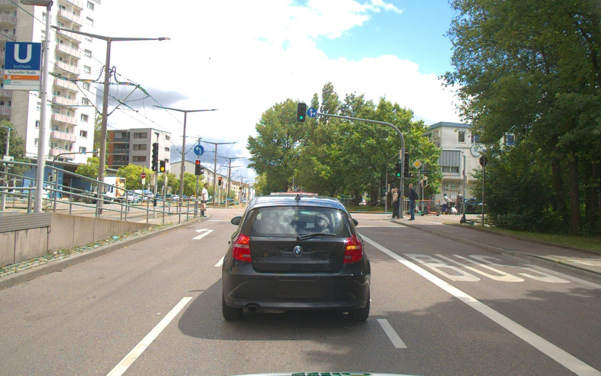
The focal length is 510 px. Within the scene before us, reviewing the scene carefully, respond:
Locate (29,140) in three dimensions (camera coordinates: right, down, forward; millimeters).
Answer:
(-42957, -6635, 78717)

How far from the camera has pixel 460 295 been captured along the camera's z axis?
7503 mm

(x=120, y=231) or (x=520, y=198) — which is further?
(x=520, y=198)

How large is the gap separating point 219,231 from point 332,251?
13967 millimetres

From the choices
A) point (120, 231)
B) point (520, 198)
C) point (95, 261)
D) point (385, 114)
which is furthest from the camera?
point (385, 114)

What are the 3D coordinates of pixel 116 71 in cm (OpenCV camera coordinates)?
(-1073, -614, 2874)

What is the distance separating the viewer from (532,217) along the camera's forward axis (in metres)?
20.0

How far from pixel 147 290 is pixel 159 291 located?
0.31 m

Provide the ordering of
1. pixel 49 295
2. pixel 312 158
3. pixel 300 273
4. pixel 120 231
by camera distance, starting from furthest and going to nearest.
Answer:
pixel 312 158
pixel 120 231
pixel 49 295
pixel 300 273

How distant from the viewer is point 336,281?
526 cm

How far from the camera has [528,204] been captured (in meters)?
20.3

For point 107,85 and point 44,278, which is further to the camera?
point 107,85

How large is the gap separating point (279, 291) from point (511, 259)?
338 inches

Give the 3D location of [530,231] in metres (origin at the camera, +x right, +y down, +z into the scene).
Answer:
(8.46, 1.67, 19.02)

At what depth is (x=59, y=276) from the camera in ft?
28.3

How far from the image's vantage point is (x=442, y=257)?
39.9ft

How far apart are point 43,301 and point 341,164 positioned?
57372 mm

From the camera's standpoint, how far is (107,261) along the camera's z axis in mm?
10527

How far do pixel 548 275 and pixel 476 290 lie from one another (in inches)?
102

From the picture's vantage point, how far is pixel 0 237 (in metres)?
8.30

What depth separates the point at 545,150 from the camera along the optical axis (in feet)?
63.3

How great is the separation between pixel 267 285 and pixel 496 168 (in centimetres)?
1943

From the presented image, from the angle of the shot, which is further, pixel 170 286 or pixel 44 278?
pixel 44 278
